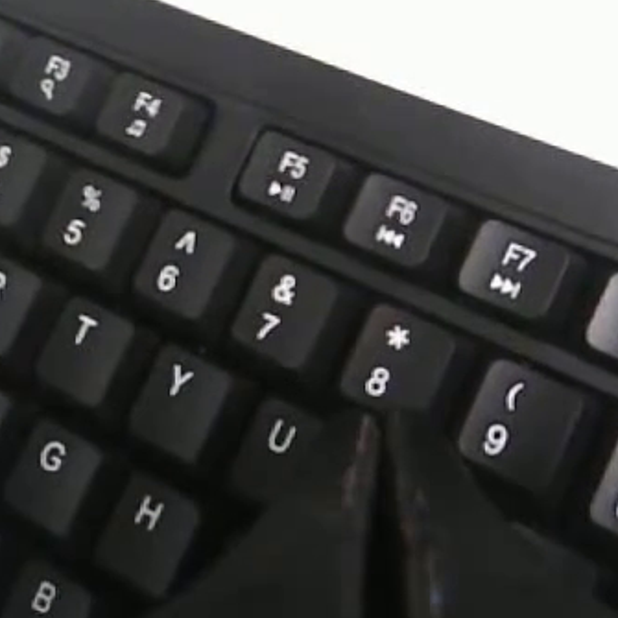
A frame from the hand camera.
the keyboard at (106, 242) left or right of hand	Left.
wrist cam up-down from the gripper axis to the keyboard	Up 2.6 centimeters.
